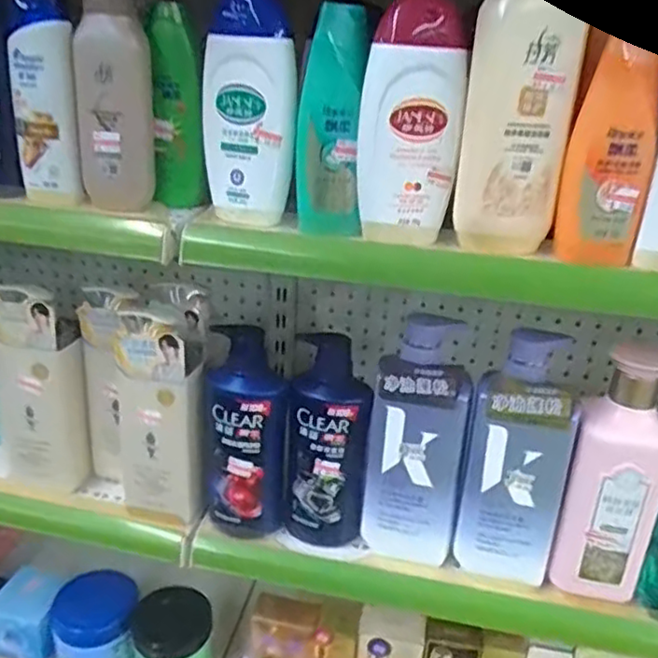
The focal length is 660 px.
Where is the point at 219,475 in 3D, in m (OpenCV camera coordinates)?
(-0.105, 0.141, 0.641)

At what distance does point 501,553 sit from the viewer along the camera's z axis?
612 millimetres

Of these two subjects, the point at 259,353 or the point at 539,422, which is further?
the point at 259,353

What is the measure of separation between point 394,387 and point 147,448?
25.1 cm

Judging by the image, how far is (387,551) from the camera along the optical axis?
66.0 centimetres

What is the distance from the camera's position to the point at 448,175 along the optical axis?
19.34 inches

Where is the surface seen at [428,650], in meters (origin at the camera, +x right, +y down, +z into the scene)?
(0.119, 0.384, 0.802)

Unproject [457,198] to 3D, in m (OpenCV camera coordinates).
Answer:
(0.095, -0.097, 0.492)

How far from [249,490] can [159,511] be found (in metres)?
0.11

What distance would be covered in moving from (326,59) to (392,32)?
0.160 feet

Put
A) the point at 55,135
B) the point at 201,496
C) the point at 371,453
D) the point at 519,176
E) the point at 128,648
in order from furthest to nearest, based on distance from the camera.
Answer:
the point at 128,648
the point at 201,496
the point at 371,453
the point at 55,135
the point at 519,176

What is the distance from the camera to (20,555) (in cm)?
104.1

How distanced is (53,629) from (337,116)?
0.72 metres

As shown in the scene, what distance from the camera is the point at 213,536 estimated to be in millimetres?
684

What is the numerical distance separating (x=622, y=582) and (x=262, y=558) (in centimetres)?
34.1

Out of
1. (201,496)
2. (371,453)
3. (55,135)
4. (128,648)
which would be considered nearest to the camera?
(55,135)

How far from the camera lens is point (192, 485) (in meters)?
0.67

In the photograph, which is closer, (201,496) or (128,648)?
(201,496)

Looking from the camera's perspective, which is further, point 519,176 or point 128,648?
point 128,648

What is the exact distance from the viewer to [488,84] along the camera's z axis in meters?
0.45

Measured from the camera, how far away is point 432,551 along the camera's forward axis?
64.7 centimetres

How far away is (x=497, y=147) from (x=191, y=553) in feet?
1.57

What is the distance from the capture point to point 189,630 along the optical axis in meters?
0.82
